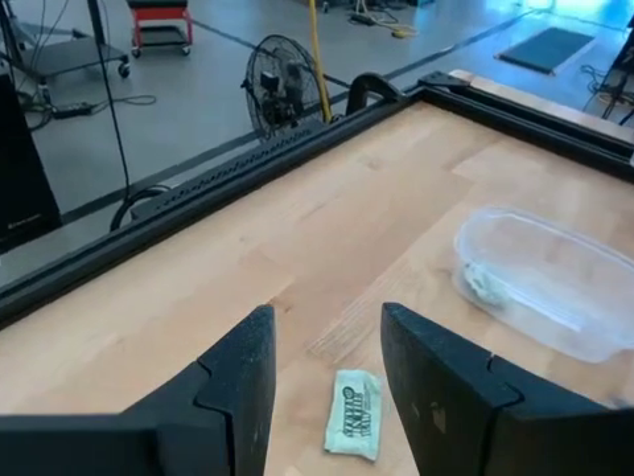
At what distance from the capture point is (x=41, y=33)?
253.7 centimetres

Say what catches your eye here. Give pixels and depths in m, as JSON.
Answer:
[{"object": "packet", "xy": [355, 413], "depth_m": 0.276}]

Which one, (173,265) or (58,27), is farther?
(58,27)

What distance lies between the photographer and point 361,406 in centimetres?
27.9

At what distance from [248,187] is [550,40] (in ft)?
13.701

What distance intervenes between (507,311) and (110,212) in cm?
161.0

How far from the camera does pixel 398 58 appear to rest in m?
3.289

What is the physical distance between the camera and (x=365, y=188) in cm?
47.4

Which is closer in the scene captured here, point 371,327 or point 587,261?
point 371,327

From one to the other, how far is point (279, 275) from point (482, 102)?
0.478 metres

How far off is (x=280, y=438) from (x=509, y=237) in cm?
28.8

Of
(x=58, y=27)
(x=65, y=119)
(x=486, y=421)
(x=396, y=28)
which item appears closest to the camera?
(x=486, y=421)

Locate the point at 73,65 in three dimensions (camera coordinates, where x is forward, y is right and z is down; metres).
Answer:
(2.329, -1.384, -0.979)

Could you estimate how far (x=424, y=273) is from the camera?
1.265 feet

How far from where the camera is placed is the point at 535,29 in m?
3.929

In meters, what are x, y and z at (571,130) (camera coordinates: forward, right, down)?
(0.613, 0.349, -0.148)

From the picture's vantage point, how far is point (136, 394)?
266 mm

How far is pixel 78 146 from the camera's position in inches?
76.78
